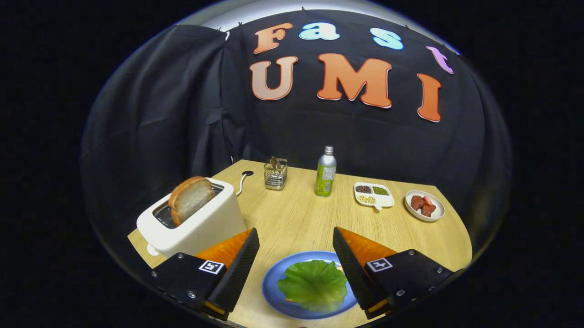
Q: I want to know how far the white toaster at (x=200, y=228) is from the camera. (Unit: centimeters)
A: 17.6 cm
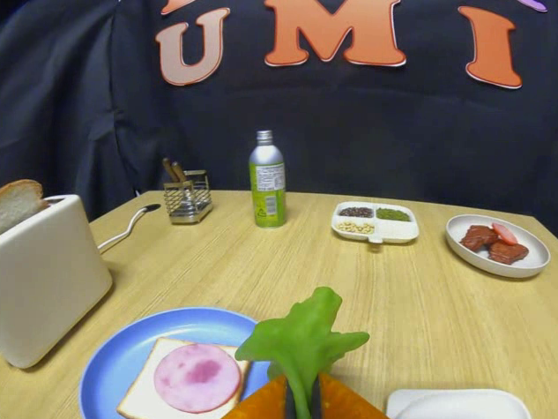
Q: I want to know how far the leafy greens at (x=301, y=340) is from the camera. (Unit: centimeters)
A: 14.7 cm
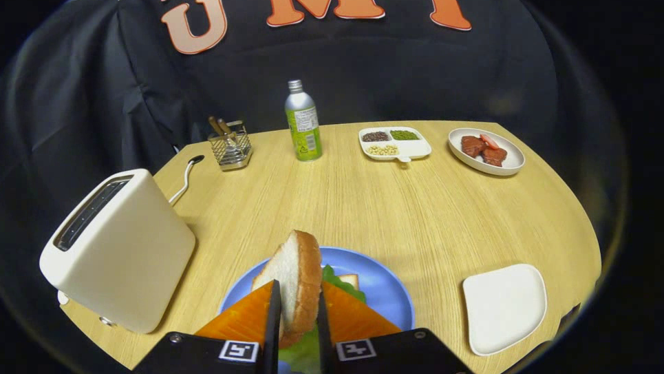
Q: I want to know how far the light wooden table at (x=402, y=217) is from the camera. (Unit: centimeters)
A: 34.3 cm
